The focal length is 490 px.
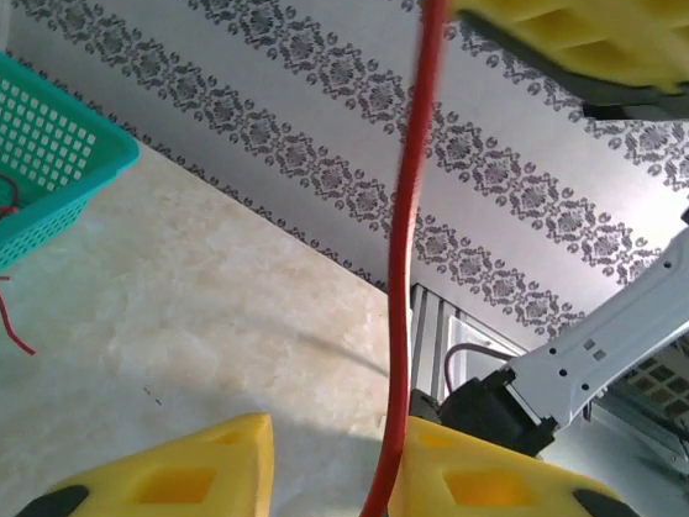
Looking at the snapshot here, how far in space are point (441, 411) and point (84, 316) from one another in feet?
1.06

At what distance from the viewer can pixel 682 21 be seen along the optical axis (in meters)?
0.07

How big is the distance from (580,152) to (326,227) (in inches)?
13.82

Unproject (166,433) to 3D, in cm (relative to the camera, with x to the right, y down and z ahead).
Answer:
(-14.3, 14.0, 38.1)

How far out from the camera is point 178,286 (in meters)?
0.50

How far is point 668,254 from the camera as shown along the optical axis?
1.267 ft

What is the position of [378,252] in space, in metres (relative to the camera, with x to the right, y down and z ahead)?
(0.050, -0.009, 0.732)

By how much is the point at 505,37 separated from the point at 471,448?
6.8 centimetres

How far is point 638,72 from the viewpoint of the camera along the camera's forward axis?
0.08m

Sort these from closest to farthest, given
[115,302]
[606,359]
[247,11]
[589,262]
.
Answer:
1. [606,359]
2. [115,302]
3. [247,11]
4. [589,262]

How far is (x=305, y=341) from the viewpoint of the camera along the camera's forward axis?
0.54m

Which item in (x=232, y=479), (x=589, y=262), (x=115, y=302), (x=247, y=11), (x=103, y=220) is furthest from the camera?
(x=589, y=262)

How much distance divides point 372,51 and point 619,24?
56.9cm

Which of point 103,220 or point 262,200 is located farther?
point 262,200

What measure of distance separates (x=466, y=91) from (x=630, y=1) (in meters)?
0.57

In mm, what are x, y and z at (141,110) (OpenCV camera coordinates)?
(-298, -217, 699)

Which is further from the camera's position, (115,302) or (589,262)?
(589,262)

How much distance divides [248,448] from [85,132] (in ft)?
1.54

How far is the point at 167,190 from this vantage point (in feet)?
1.98

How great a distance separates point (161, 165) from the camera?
0.63 metres

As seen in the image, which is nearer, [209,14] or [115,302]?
[115,302]

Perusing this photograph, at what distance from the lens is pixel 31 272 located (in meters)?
0.42

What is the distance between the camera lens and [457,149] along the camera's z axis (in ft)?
2.08
